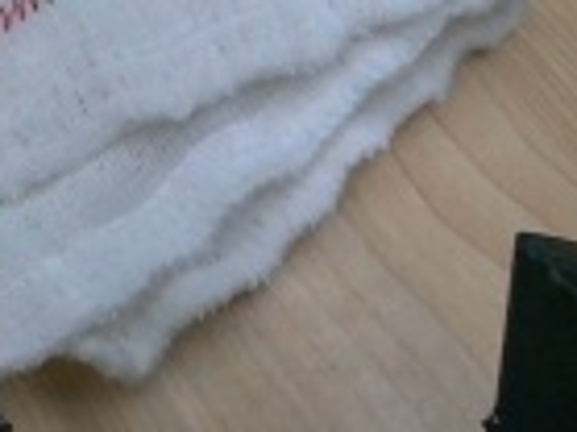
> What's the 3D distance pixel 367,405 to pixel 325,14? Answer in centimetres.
6.7 centimetres.
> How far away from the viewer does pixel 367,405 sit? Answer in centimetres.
15.4 centimetres.
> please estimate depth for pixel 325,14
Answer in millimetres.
160 millimetres.
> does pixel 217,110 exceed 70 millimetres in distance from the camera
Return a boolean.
True
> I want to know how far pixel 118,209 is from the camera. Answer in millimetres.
144 millimetres.
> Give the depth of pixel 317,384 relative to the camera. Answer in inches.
6.0 inches.
